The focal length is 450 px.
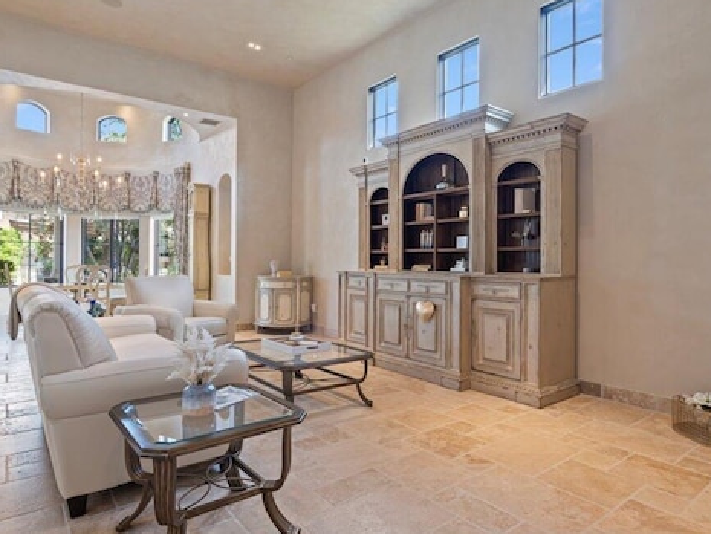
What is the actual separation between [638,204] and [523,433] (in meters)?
2.06

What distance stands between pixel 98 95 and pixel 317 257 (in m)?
3.82

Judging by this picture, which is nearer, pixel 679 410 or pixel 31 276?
pixel 679 410

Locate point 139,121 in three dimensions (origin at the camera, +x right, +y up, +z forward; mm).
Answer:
(-5033, 3401, 10671)

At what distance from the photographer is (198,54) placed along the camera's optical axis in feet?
21.7

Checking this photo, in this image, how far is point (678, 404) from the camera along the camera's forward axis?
319 centimetres

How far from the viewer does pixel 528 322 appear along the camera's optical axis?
12.3 feet

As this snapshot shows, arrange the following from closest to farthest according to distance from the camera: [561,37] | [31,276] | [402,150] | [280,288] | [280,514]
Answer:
[280,514] < [561,37] < [402,150] < [280,288] < [31,276]

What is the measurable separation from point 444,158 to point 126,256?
28.3ft

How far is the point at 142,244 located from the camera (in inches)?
421

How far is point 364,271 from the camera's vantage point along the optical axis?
5308 millimetres

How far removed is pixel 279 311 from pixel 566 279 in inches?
169

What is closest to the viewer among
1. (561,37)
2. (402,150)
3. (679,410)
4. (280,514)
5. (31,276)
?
(280,514)

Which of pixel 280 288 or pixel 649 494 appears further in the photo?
pixel 280 288

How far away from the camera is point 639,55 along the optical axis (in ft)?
11.8

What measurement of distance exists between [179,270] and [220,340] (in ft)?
14.7

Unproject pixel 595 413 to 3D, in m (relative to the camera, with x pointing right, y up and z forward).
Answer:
(1.87, -1.14, 3.53)

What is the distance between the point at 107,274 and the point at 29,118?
398cm

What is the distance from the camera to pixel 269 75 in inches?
287

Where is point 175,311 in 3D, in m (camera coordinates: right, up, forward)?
(-1.94, -0.48, 4.94)

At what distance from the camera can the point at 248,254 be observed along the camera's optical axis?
7.36m

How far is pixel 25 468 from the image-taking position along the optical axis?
8.50ft
